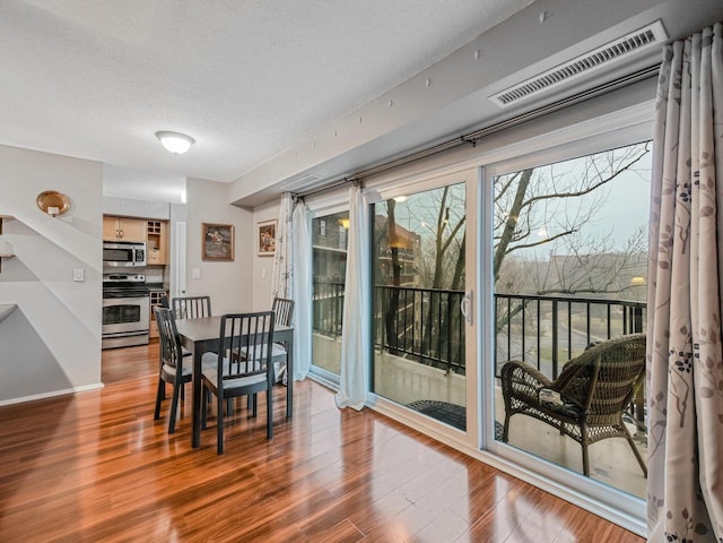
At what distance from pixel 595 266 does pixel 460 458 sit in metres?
1.50

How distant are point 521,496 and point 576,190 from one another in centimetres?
178

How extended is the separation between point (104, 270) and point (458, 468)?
611cm

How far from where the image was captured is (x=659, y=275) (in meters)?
1.39

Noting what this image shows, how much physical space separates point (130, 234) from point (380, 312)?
4930mm

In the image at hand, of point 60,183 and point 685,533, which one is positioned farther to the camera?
point 60,183

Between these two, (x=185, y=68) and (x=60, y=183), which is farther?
(x=60, y=183)

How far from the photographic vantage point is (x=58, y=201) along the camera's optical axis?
3.58m

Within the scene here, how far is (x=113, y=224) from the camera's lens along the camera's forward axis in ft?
18.8

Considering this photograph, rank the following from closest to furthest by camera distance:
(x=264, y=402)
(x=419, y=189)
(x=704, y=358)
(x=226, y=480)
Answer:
(x=704, y=358) → (x=226, y=480) → (x=419, y=189) → (x=264, y=402)

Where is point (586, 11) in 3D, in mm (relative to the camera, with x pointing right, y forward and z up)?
(901, 1390, 1037)

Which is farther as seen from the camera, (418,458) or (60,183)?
(60,183)

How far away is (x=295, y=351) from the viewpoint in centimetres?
398

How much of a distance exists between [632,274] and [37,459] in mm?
3835

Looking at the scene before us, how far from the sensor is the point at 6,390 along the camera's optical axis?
10.9 ft

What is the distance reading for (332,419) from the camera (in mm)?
2980

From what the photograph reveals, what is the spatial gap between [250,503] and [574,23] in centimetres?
277

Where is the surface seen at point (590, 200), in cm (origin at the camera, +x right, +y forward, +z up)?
(131, 200, 41)

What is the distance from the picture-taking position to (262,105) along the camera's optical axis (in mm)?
2504

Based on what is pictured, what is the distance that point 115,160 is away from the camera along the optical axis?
3715 mm

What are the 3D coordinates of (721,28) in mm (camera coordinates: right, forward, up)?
(1320, 1275, 889)

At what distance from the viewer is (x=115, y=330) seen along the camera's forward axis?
5512 millimetres

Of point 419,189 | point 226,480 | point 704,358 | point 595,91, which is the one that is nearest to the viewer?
point 704,358
